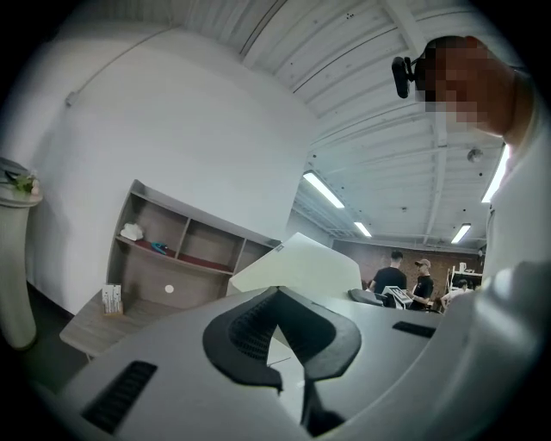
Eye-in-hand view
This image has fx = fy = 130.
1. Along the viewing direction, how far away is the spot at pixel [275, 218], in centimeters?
97.0
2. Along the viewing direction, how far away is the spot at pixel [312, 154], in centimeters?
202.7
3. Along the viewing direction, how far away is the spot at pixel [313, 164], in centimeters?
225.9
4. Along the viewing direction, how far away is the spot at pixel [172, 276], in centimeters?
56.9
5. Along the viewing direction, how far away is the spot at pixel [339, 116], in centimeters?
123.6
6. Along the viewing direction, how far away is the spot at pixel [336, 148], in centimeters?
172.9
